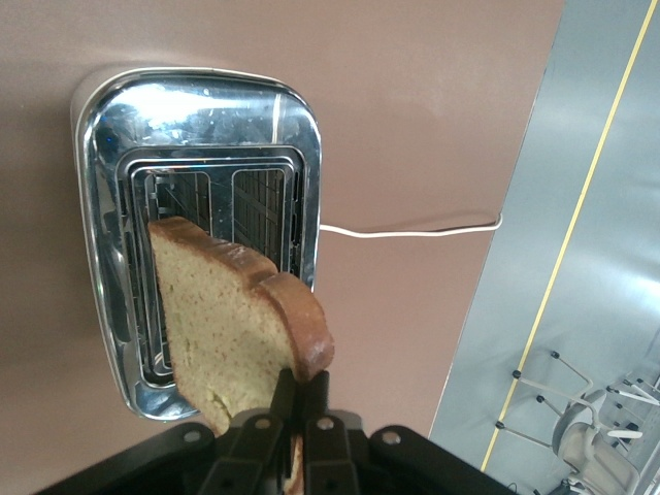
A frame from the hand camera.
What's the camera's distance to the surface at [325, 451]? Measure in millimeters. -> It's 103 mm away.
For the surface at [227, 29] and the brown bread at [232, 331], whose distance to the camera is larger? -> The surface at [227, 29] is further away.
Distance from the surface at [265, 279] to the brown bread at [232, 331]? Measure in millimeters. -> I'd say 31 mm.
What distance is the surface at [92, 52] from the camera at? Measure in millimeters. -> It's about 340 mm away.
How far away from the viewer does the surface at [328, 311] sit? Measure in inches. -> Its depth is about 23.8 in.
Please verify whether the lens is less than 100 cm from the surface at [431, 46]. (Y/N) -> Y
